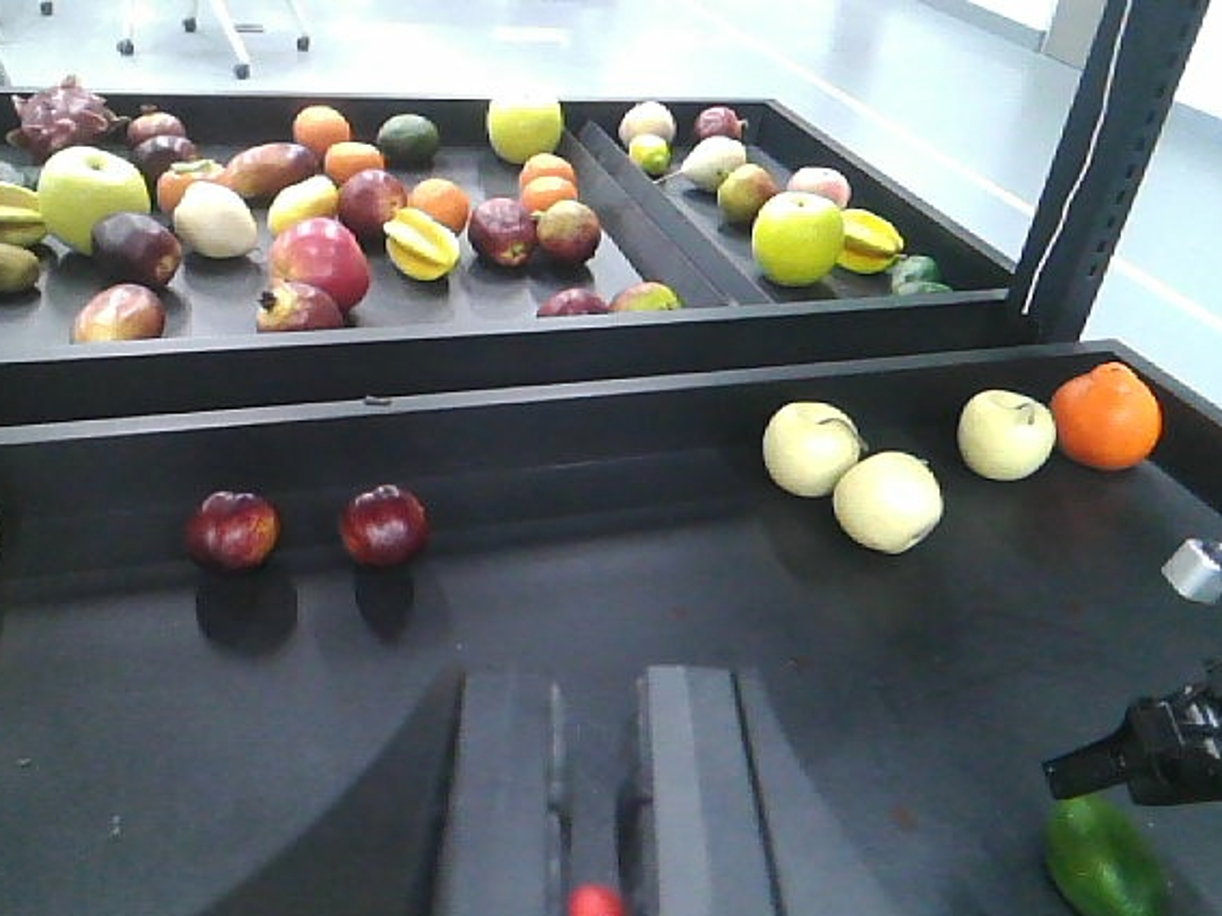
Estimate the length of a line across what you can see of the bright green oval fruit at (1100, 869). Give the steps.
Real size ≈ 5.5 cm
Endpoints: (1066, 896), (1143, 837)
Size in pixels = √((1143 - 1066)² + (896 - 837)²) = 97 px
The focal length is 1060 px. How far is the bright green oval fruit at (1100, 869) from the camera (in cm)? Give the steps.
Depth = focal length · real size / size in pixels = 1060 · 5.5 / 97 = 60.1 cm
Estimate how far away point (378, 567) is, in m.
0.790
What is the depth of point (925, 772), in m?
0.680
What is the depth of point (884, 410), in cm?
100.8
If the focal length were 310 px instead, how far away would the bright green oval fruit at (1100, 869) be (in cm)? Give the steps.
Depth = focal length · real size / size in pixels = 310 · 5.5 / 97 = 17.6 cm
